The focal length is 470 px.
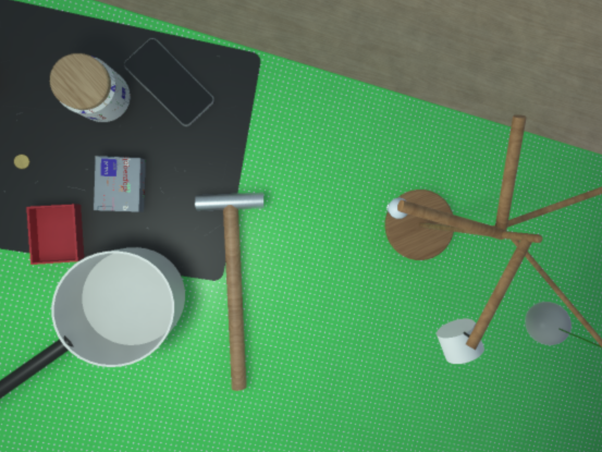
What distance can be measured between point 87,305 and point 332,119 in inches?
20.18

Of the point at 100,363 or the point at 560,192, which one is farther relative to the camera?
the point at 560,192

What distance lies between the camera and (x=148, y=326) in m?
0.805

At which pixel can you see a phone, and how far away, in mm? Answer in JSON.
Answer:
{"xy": [169, 82], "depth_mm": 787}

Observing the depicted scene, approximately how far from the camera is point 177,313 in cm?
75.6

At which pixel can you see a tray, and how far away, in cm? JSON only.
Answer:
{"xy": [54, 234], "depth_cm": 79.4}

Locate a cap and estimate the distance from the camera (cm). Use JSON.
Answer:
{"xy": [457, 341], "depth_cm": 46.9}

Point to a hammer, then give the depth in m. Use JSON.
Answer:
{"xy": [233, 271], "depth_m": 0.787}

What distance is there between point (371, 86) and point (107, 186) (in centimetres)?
47.2

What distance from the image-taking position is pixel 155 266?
71.2 centimetres

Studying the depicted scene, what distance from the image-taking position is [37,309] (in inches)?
31.58

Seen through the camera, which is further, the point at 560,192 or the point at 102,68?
the point at 560,192

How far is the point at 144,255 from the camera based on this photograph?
2.404 feet

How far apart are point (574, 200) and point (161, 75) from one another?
0.649m

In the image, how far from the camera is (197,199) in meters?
0.780

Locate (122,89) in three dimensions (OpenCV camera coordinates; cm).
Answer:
(-27.7, -21.3, 75.0)

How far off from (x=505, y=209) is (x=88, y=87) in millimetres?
596

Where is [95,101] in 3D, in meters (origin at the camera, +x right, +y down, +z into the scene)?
(-0.296, -0.180, 0.699)

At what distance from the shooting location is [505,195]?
0.486 metres

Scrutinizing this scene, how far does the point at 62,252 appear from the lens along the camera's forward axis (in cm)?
79.6
